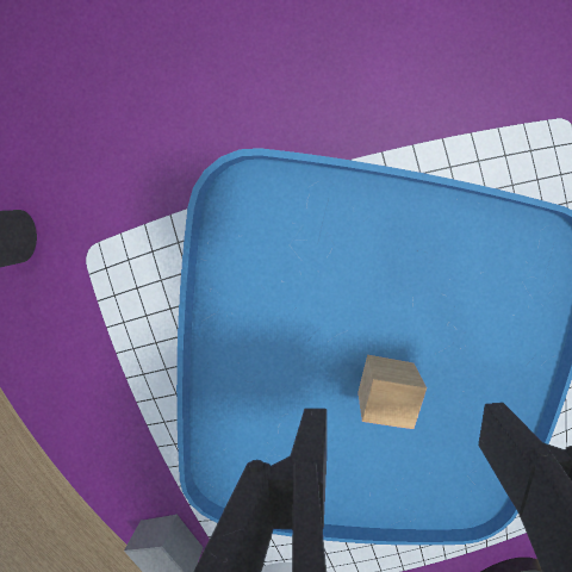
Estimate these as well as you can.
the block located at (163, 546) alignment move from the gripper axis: Left by 16.0cm; down by 14.5cm.
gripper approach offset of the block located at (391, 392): 4.9cm.
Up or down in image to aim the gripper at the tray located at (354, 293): Up.
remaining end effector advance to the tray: 8.6cm.
